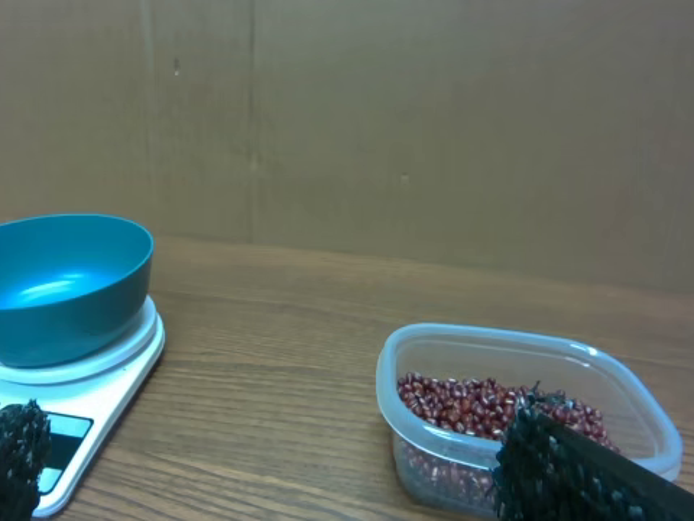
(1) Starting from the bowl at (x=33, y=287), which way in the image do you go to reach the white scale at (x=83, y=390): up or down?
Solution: down
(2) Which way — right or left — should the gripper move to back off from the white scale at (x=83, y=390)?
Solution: right
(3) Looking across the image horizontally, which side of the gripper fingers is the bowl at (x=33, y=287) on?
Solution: left
